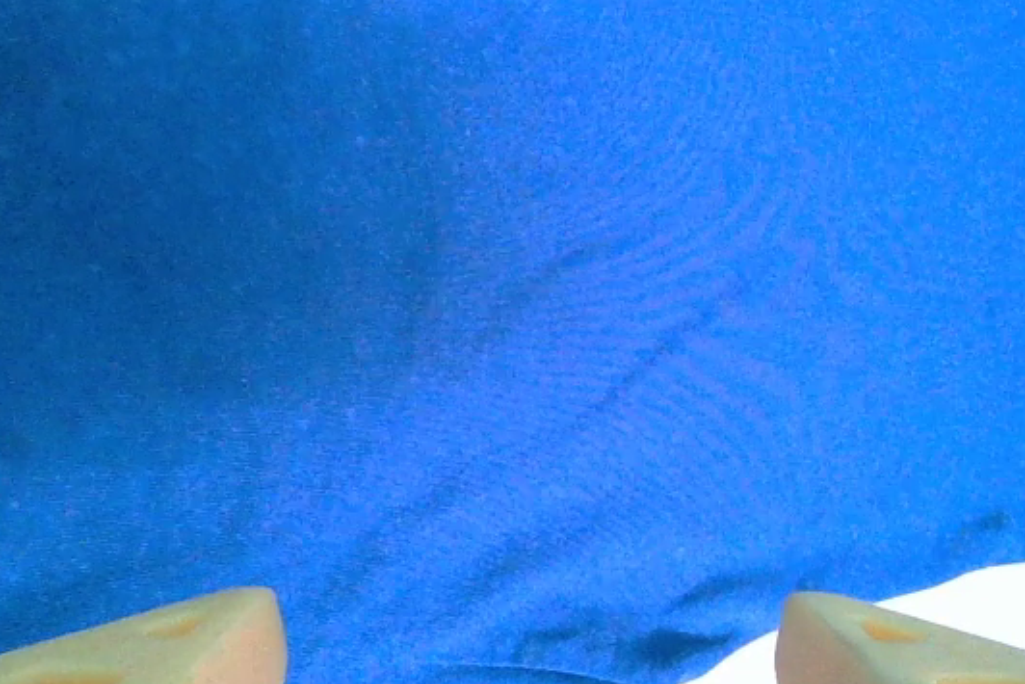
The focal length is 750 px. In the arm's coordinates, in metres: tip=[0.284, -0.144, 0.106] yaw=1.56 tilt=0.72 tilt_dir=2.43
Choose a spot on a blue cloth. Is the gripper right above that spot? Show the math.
Blue cloth: pixel (538, 282)
Going straight down, the gripper lands at: (337, 521)
Error right in the image: about 0.052 m
Error up in the image: about 0.060 m
Image right, in the arm's axes = (cos(yaw), sin(yaw)) = (cos(1.56), sin(1.56)) = (0.011, 1.000)
Image up, in the arm's axes = (-sin(yaw), cos(yaw)) = (-1.000, 0.011)
Move = error right * image right + error up * image up = 0.052 * (0.011, 1.000) + 0.060 * (-1.000, 0.011) = (-0.059, 0.053) m
Target = tip + move = (0.284, -0.144) + (-0.059, 0.053) = (0.225, -0.091) m
Length of the move = sqrt((-0.059)^2 + 0.053^2) = 0.079 m
Lined up (within 0.02 m)? 0.079 >= 0.02, so no
